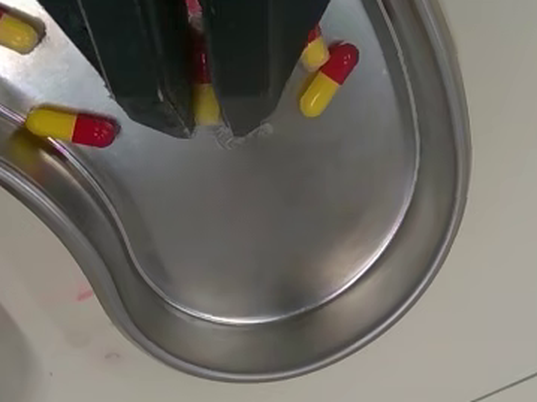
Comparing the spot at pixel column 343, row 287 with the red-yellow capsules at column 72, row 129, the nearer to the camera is the red-yellow capsules at column 72, row 129.
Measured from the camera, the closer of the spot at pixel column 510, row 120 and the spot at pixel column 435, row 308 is the spot at pixel column 510, row 120.
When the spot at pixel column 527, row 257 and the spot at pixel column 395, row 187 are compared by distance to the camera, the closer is the spot at pixel column 395, row 187.
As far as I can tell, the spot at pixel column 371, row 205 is 19.1 centimeters from the camera.
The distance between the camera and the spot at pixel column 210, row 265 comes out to 18.9 centimeters.
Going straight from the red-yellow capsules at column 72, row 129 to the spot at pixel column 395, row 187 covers 9.9 centimeters.
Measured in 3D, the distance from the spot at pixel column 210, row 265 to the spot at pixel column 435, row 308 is 9.0 centimeters.
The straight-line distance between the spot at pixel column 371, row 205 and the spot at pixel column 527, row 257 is 7.1 centimeters.
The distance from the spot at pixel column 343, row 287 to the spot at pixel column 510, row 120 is 7.7 centimeters.
